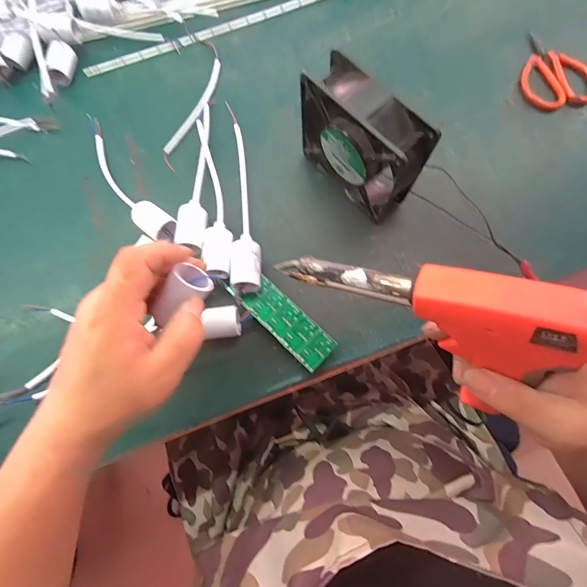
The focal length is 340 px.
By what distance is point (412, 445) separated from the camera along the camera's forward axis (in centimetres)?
33.7

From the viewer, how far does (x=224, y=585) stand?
0.218 m

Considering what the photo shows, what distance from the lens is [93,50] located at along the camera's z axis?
41.5 cm

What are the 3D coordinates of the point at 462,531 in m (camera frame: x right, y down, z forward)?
(0.102, 0.144, 0.226)

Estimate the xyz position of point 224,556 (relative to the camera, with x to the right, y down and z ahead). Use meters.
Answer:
(-0.047, 0.172, 0.237)

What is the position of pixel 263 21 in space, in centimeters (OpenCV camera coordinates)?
(-4.2, -37.5, 42.7)

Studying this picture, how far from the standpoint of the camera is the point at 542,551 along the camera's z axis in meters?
0.205

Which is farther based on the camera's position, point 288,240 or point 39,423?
point 288,240

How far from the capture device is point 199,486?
1.441 feet

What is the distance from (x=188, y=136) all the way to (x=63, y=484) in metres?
0.346

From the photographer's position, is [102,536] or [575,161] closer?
[575,161]

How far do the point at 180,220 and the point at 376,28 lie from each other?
36.5 centimetres

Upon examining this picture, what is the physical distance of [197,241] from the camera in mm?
316

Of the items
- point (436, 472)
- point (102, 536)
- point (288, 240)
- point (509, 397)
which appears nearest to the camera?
point (509, 397)

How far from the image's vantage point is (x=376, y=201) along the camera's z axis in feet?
1.150

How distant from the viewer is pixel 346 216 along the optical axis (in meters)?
0.360

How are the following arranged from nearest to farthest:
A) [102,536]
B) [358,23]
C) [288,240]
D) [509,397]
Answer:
1. [509,397]
2. [288,240]
3. [358,23]
4. [102,536]

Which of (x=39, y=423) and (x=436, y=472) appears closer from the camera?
(x=39, y=423)

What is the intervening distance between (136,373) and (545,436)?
247 mm

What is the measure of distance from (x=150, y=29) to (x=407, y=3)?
13.61 inches

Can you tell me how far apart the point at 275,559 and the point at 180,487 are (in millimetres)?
281

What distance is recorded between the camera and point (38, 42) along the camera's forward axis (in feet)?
1.245
